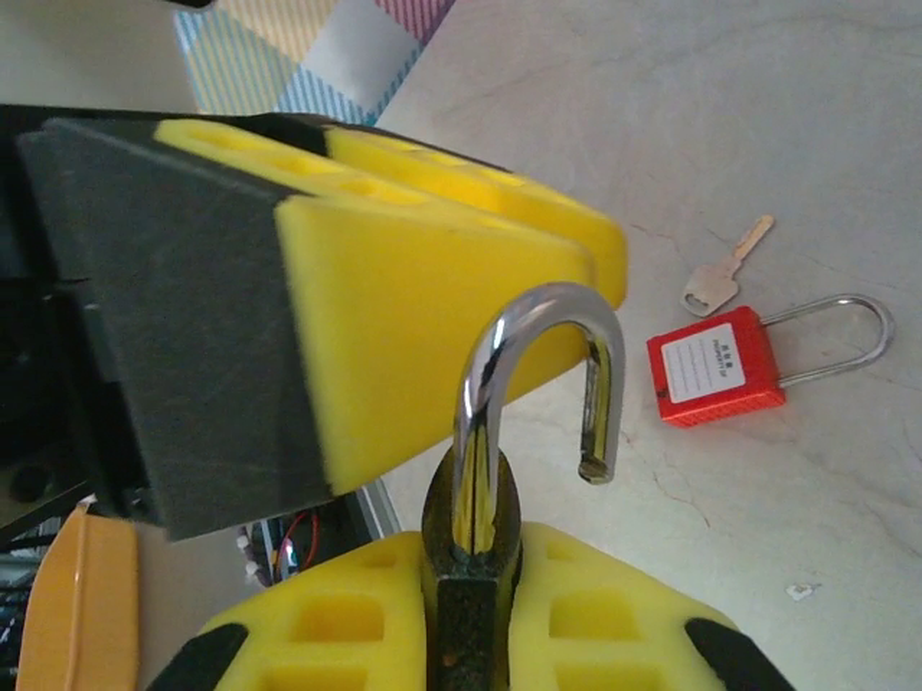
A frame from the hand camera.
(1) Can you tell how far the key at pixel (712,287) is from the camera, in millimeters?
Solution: 259
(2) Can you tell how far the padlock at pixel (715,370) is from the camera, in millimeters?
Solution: 227
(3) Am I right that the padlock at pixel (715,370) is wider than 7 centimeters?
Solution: No.
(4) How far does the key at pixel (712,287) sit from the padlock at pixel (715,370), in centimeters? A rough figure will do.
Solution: 5
